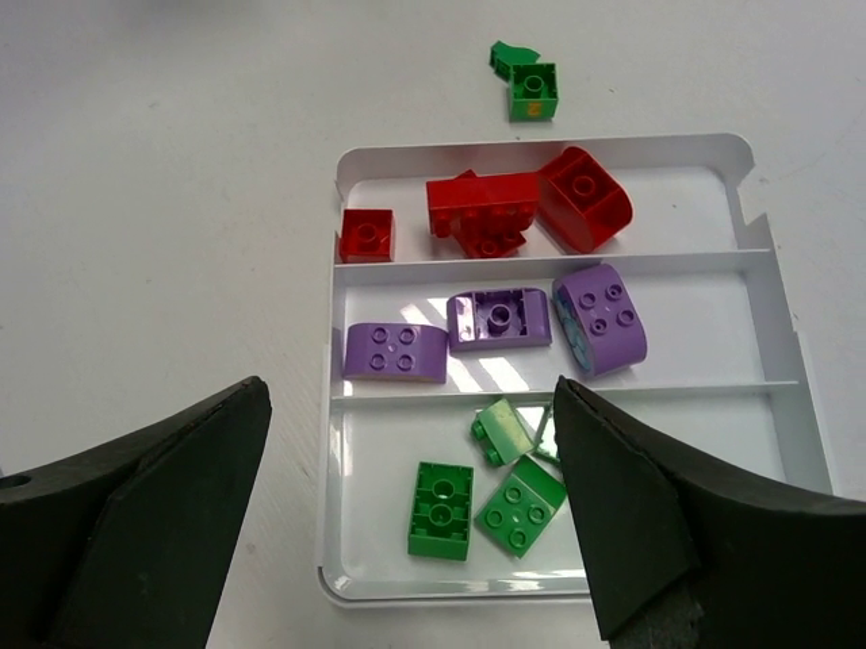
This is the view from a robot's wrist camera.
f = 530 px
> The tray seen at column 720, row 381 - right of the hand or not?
Yes.
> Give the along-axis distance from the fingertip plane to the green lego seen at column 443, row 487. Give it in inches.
Approximately 1.6 in.
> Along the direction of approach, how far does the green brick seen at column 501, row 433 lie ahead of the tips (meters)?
Approximately 0.059 m.
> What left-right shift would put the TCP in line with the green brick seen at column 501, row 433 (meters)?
0.043 m to the right.
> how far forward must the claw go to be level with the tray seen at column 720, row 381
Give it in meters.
Approximately 0.100 m.
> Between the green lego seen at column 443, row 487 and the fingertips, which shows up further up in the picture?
The fingertips.
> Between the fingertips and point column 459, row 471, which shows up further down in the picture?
Point column 459, row 471.
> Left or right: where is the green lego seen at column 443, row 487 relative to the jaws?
Right.
